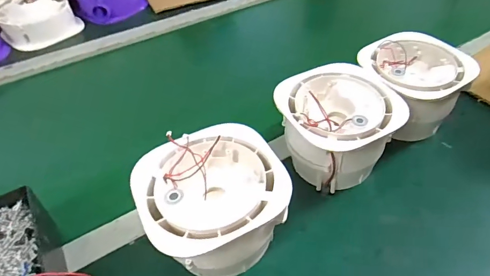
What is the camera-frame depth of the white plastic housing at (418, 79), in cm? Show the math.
Edges: (387, 36), (433, 134)
Physical size parallel to the image plane ≈ 16.1 cm
Size in the image = √((433 - 387)² + (134 - 36)²) = 108 px
Focal length ≈ 370 px
Depth = focal length × physical size / size in the image = 370 × 16.1 / 108 = 55.2 cm
